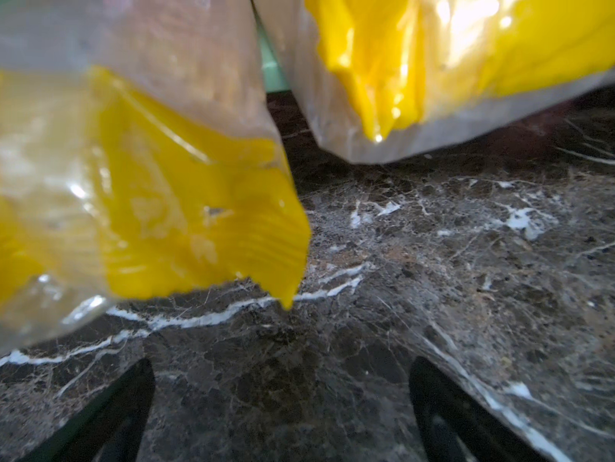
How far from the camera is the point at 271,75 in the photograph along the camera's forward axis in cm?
10.2

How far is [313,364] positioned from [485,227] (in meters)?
0.155

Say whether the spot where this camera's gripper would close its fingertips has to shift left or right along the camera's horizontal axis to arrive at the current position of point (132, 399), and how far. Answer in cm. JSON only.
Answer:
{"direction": "left", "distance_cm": 4.4}

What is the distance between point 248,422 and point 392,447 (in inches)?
2.88

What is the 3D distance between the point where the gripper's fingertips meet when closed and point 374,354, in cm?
8.2

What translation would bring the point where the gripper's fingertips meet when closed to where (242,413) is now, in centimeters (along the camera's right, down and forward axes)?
(-2.5, 4.5, 4.7)

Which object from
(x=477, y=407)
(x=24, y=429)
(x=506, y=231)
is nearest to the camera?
(x=477, y=407)

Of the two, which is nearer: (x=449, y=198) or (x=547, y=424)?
(x=547, y=424)

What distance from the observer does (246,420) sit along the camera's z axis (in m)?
0.140

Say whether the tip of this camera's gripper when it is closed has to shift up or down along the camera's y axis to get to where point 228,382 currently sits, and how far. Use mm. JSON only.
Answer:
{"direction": "down", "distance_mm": 34}

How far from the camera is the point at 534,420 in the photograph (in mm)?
141

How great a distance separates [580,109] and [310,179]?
0.880 feet

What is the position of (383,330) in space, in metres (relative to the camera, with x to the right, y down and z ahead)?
(0.045, 0.056, 0.165)

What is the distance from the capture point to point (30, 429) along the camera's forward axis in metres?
0.137

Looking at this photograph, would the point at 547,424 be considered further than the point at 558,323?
No

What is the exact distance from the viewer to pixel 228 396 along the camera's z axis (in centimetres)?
14.6

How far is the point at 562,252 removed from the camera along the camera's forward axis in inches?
7.55

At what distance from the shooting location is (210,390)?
0.485ft

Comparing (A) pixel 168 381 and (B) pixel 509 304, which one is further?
(B) pixel 509 304

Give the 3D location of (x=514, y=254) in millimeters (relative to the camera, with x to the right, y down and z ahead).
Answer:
(138, 15, 192)

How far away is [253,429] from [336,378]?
51mm

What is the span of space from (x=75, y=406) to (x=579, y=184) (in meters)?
0.380

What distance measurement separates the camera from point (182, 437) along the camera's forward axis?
0.445 feet

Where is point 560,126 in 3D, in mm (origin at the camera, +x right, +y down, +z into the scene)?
(232, -91, 264)

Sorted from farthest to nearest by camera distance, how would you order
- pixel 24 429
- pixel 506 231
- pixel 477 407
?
pixel 506 231 → pixel 24 429 → pixel 477 407

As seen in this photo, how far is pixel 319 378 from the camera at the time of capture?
151 millimetres

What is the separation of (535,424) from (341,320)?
0.099m
